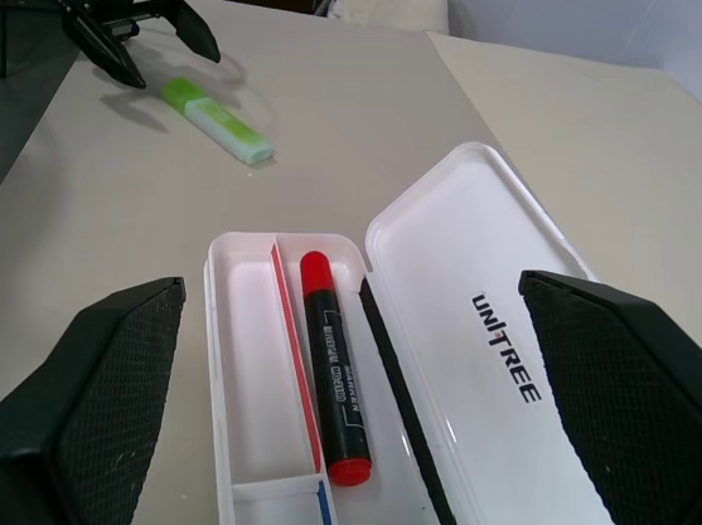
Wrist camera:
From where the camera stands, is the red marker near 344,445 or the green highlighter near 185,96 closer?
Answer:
The red marker is the nearer one.
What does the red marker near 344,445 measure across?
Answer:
Roughly 1.7 centimeters.
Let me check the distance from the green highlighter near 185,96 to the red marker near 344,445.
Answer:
About 29.8 centimeters, straight-line.
